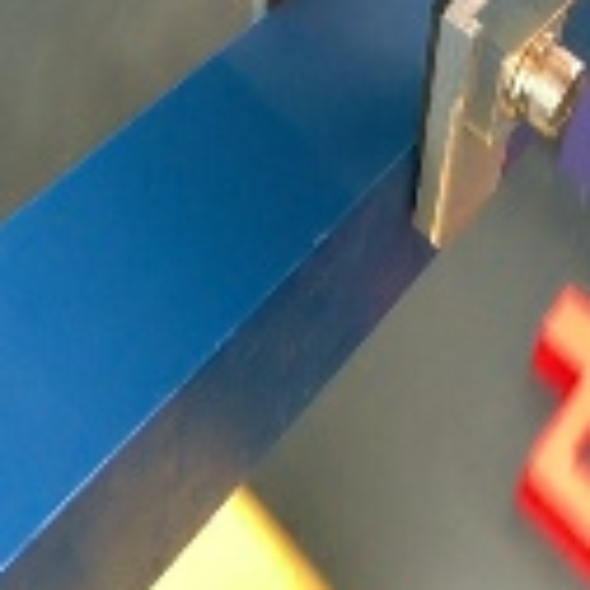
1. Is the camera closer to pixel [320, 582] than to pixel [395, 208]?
No
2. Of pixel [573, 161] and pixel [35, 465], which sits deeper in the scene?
pixel [573, 161]
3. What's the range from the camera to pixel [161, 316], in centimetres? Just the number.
12
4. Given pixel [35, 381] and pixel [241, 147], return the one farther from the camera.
pixel [241, 147]
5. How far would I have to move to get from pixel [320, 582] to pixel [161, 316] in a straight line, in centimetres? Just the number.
31
